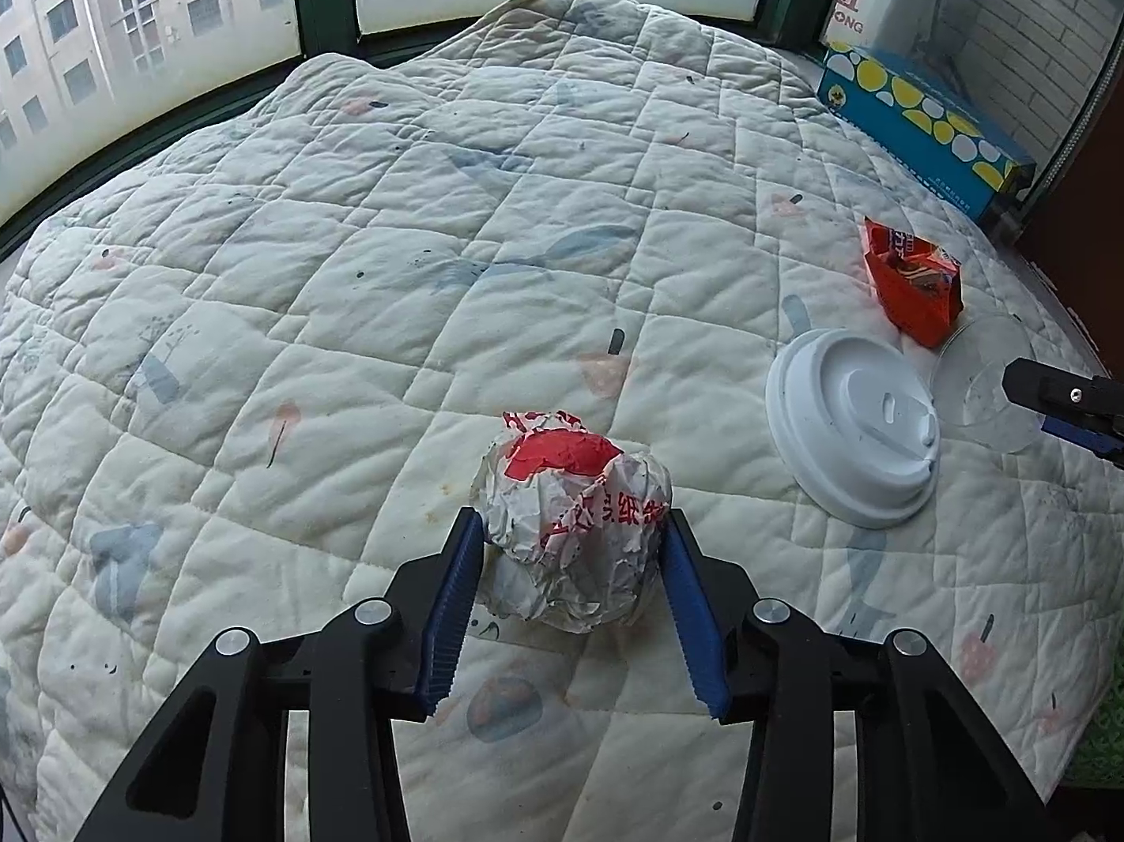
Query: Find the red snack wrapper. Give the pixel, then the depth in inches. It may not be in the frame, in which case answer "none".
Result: (917, 281), 8.3 inches
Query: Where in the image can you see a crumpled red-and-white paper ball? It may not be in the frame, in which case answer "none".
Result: (573, 530)
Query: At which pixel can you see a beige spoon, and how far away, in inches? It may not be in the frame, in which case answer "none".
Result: none
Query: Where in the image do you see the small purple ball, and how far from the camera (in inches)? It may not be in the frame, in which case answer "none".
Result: none
